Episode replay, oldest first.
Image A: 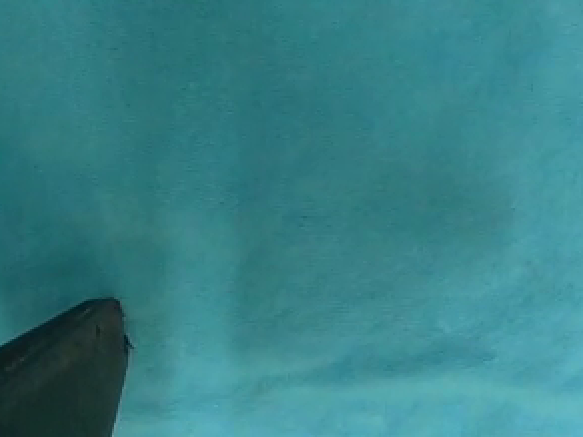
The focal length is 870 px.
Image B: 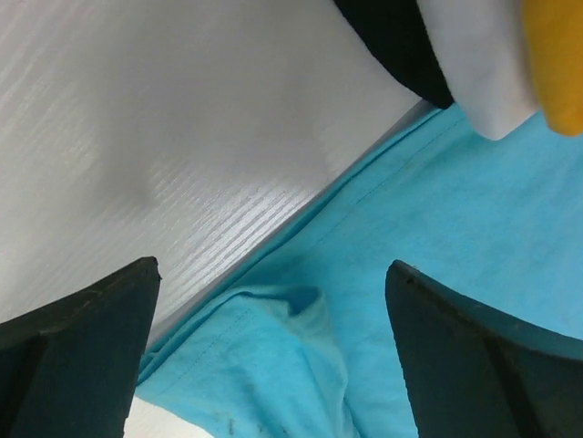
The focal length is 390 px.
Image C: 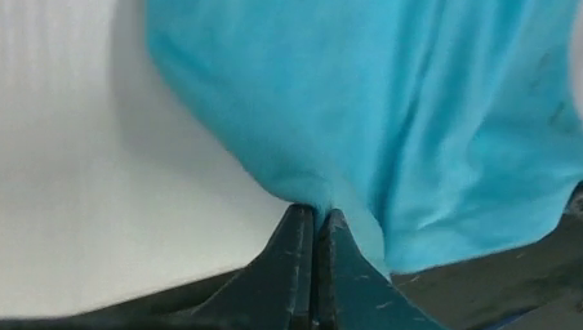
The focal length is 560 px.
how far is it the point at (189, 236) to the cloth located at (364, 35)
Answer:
9.5 cm
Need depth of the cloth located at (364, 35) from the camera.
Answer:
20.1 cm
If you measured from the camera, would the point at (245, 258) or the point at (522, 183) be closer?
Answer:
The point at (245, 258)
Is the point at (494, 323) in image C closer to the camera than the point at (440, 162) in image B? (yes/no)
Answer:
No
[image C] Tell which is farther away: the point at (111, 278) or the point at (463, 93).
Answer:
The point at (463, 93)
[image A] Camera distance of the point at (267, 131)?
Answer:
15.0 cm
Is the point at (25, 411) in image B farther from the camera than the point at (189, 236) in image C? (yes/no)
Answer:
No
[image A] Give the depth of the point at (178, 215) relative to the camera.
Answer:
15.1 cm
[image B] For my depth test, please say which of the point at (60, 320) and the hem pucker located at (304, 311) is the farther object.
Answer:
The hem pucker located at (304, 311)
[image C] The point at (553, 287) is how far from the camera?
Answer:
34.6 cm
